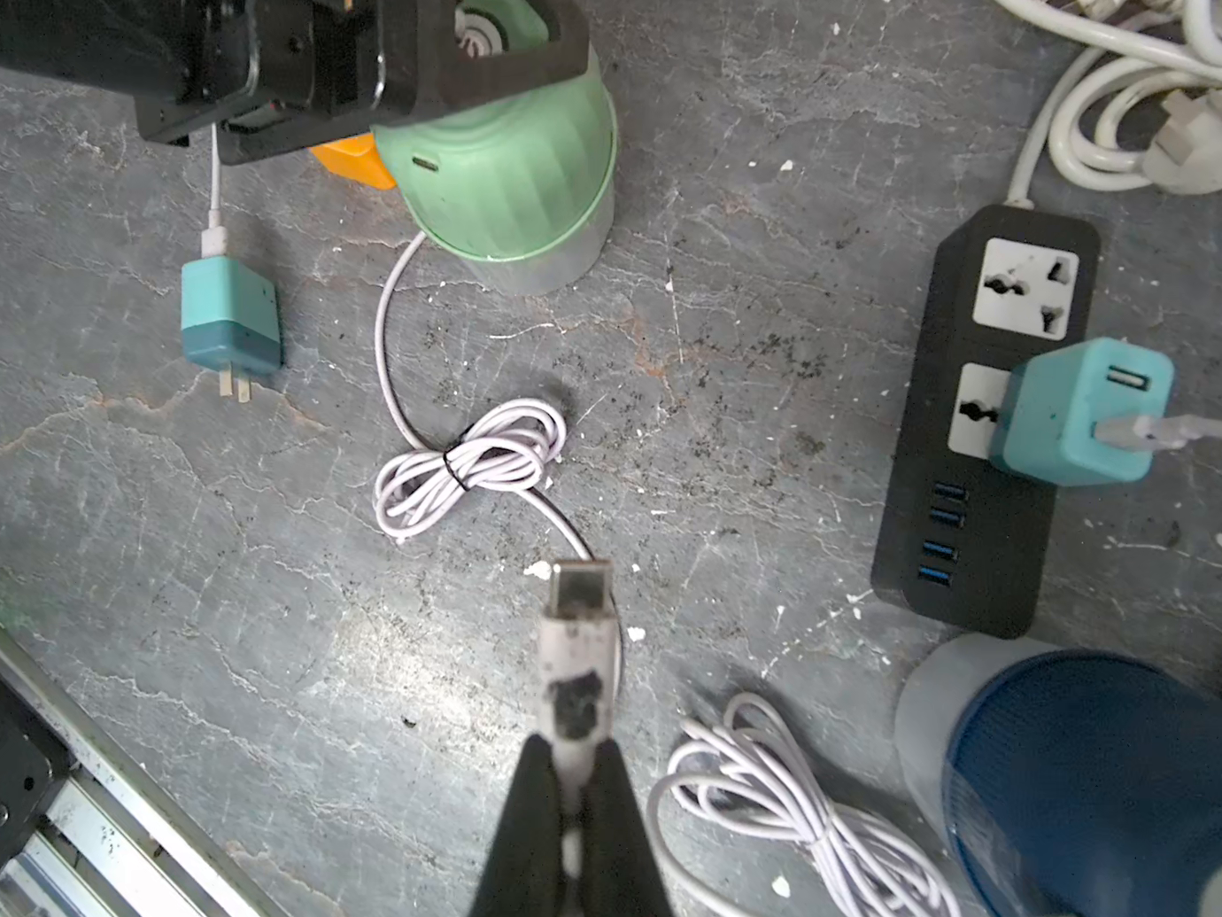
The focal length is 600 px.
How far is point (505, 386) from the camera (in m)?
0.290
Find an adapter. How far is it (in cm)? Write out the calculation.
Pixel: (964, 528)
Edges: (946, 621), (1028, 210)
Span in the image = √((1028 − 946)² + (621 − 210)²) = 419 px
True span ≈ 15.5 cm
Depth = focal length × true span ÷ span in the image = 600 × 15.5 ÷ 419 = 22.2 cm
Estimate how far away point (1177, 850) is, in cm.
13.4
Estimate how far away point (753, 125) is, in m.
0.286
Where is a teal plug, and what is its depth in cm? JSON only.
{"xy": [1101, 381], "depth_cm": 18.6}
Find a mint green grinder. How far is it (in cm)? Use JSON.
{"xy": [504, 170], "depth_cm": 18.9}
